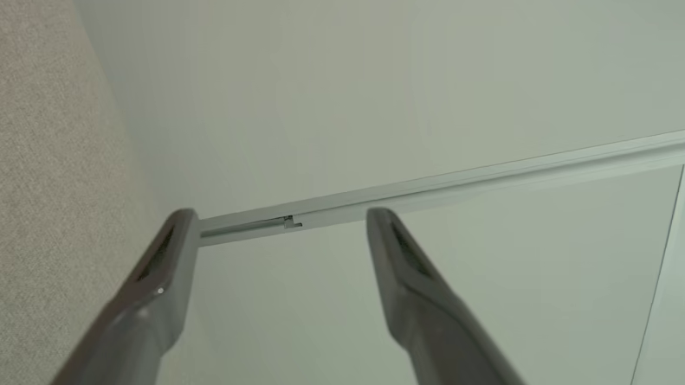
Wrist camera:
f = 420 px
Give the 3D distance separating the spot at pixel x=144, y=73 and the spot at pixel x=319, y=363. Roughly is fine.
=> about 73 cm
Give the 3D distance separating the spot at pixel x=455, y=15 and the spot at pixel x=608, y=150. Roughly is fine.
=> about 40 cm
Give the 3D distance separating the spot at pixel x=386, y=151 and the spot at pixel x=495, y=279. Roughly is fine.
=> about 39 cm
how far away is the spot at pixel x=319, y=363 from the camera in this shot
Roughly is fine.
=> about 98 cm
